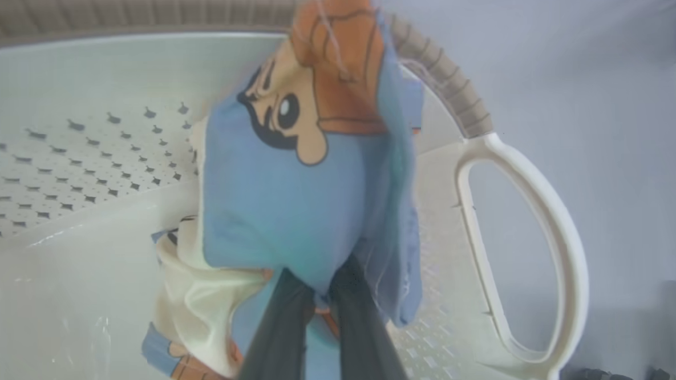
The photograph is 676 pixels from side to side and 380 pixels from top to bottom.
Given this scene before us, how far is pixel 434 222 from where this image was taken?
0.159 meters

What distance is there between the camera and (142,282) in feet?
0.624

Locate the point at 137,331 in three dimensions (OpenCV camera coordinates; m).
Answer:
(-0.140, 0.099, 0.187)

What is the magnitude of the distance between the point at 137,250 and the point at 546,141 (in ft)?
1.520

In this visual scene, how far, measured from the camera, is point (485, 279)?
0.149m

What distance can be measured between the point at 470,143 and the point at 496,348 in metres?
0.112

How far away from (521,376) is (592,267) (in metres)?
0.355

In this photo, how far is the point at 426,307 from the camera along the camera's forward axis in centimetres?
18.7

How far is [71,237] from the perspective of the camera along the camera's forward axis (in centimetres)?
16.5

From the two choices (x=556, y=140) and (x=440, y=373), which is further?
(x=556, y=140)

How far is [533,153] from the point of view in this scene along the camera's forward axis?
1.184 feet

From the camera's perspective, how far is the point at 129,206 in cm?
17.7

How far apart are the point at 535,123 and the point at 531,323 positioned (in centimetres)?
25.1

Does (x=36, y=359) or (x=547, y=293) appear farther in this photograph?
(x=547, y=293)

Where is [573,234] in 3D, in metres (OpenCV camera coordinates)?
(0.095, 0.018, 0.114)

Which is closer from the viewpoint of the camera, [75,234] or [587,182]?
[75,234]

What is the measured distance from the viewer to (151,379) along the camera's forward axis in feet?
0.618

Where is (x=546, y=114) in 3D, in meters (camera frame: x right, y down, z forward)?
(0.274, -0.099, 0.369)

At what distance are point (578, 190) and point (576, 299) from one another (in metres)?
0.350

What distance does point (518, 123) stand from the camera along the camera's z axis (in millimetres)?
356

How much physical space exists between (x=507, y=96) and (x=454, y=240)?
0.287 m
